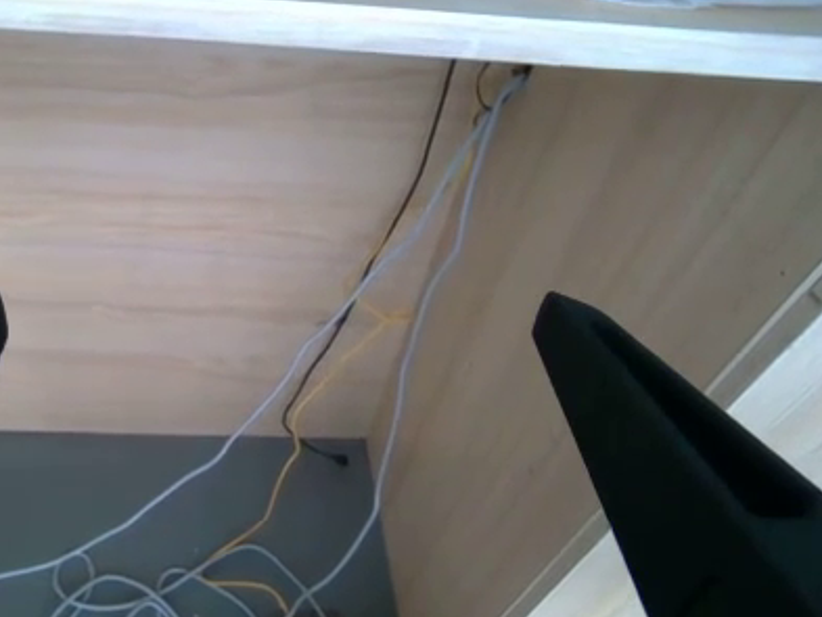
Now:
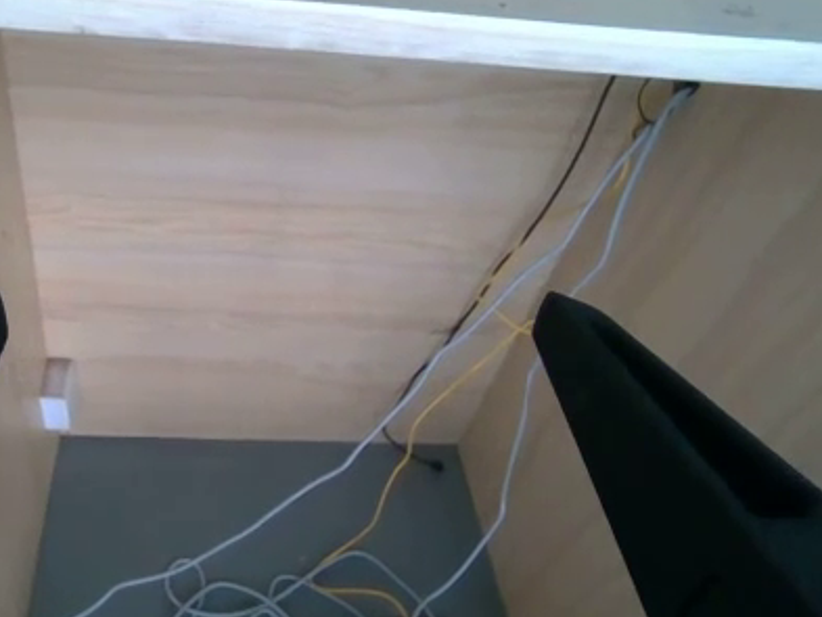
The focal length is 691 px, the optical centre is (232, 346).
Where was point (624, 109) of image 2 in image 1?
[465, 95]
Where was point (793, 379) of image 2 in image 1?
hidden
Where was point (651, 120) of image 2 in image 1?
[489, 106]
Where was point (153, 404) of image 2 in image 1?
[53, 396]
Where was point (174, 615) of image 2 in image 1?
[57, 608]
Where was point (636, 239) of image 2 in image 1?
[486, 227]
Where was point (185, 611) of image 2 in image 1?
[69, 604]
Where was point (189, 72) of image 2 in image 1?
[26, 63]
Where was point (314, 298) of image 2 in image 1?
[194, 289]
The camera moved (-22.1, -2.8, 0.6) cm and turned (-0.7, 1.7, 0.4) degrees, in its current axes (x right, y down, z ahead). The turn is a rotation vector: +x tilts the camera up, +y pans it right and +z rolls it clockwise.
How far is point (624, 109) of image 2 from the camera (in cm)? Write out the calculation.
Same point in image 1: (465, 95)
Lens distortion: small
With the camera's turn undone = (465, 95) rotated by (0.7, -1.7, -0.4) degrees = (442, 86)
Shift in x = 442 − 624 = -182 px
Pixels from centre = 442 − 232 = 210 px
Depth = (focal length × move right − pixels from centre × move ahead) ÷ shift = (691 × (-22.1) − 210 × 0.6) ÷ (-182) = (-15271.1 − 126) ÷ (-182) = -15397.1 ÷ (-182) = 84.6 cm
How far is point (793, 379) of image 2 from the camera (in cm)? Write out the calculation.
Same point in image 1: hidden, so can't triangulate
Depth ≈ 68.5 cm
